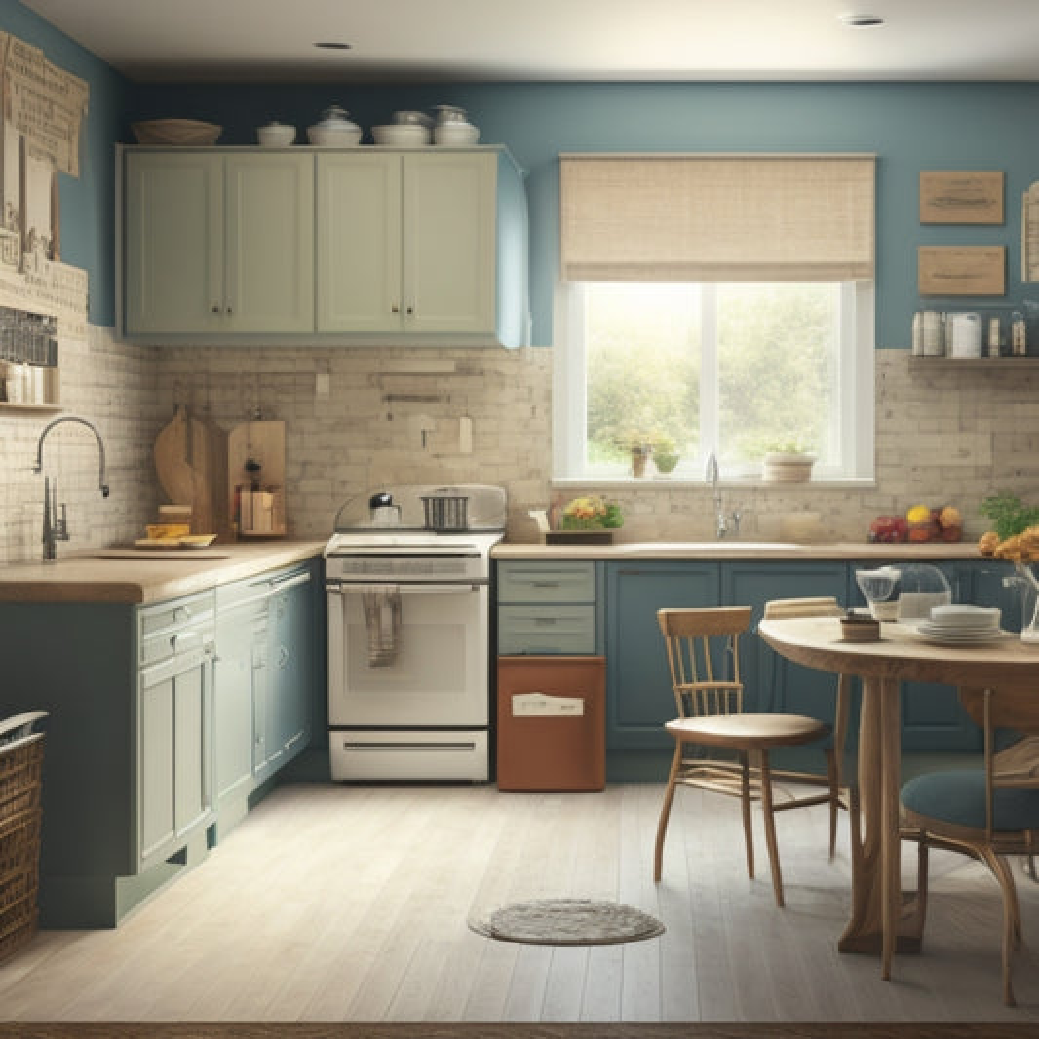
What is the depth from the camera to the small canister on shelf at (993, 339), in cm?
653.1
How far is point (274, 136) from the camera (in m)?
6.441
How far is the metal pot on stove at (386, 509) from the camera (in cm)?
673.4
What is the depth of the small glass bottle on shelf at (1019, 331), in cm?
653.5
